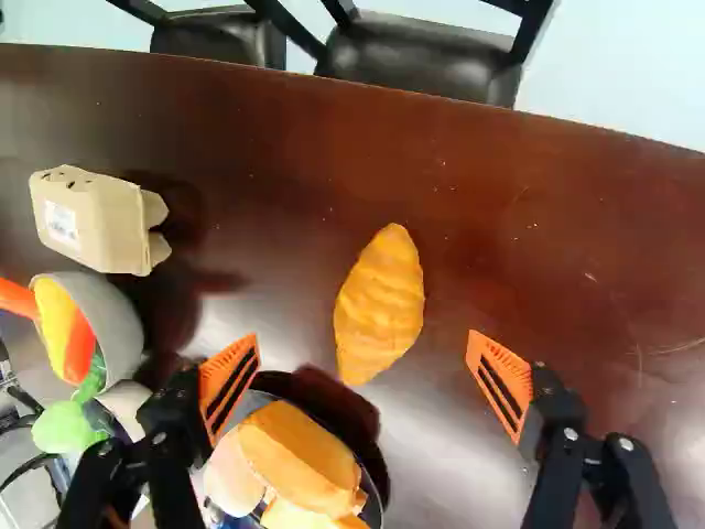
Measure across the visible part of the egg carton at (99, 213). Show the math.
Actual size: about 9.2 cm
Edge pixels: (86, 265), (110, 176)
Size in pixels = sqrt((110 - 86)^2 + (265 - 176)^2) = 92 px
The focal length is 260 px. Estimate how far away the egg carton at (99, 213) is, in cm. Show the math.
Depth = focal length * actual size / size in pixels = 260 * 9.2 / 92 = 26.0 cm
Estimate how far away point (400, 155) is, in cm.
19.3
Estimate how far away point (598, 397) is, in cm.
19.1
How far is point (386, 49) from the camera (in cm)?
46.3
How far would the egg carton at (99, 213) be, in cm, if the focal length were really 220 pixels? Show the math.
Depth = focal length * actual size / size in pixels = 220 * 9.2 / 92 = 22.0 cm
